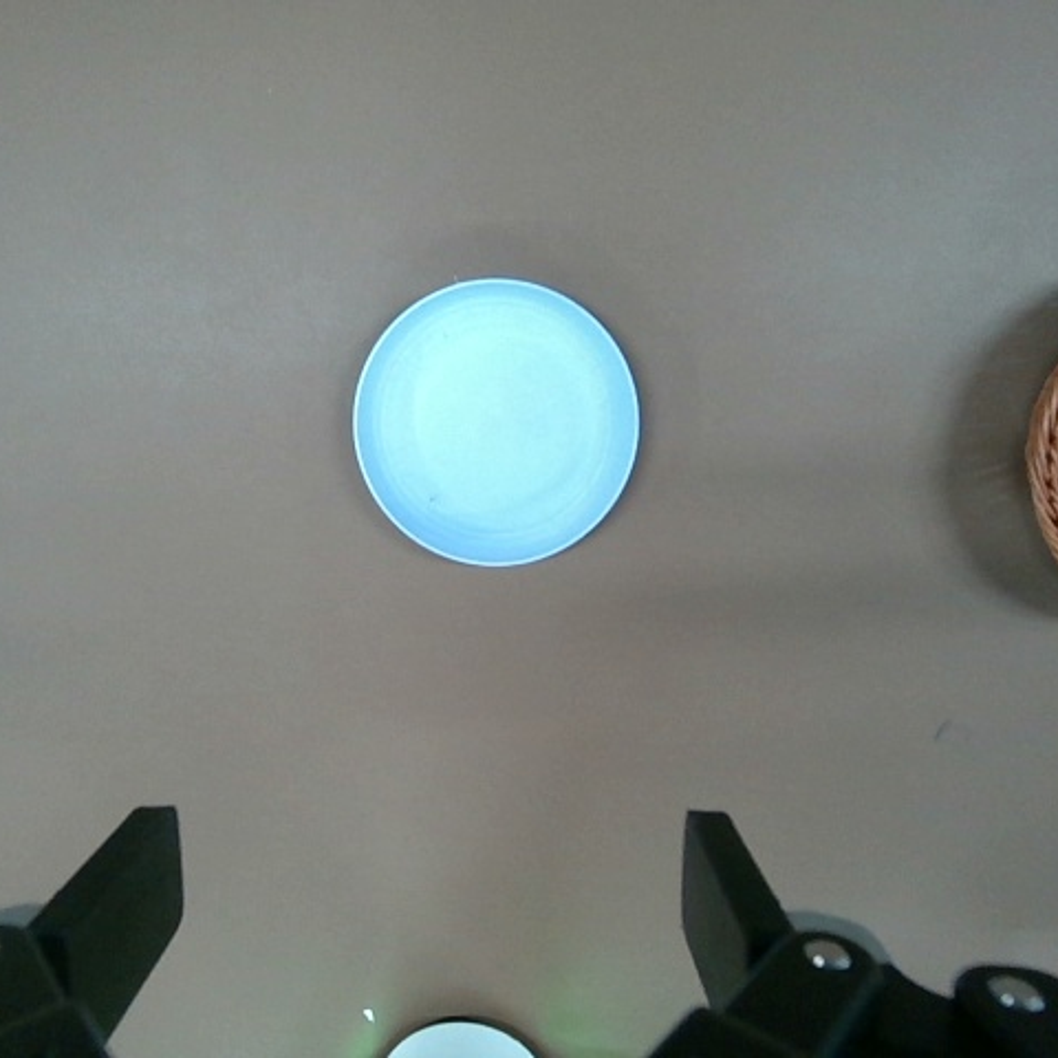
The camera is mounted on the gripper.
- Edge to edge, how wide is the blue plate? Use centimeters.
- It measures about 20.1 cm.
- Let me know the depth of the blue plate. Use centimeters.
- 61.5 cm.
